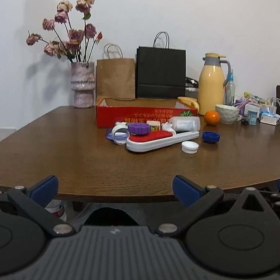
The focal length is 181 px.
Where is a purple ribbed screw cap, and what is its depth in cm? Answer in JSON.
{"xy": [139, 129], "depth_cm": 40.1}
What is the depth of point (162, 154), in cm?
38.6
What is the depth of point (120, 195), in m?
0.253
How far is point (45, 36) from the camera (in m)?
0.912
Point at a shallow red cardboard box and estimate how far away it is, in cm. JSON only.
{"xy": [141, 113], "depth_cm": 55.3}
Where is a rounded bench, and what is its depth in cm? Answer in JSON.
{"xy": [73, 159], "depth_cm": 36.1}
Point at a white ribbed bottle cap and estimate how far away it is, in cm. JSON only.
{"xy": [189, 147], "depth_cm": 38.4}
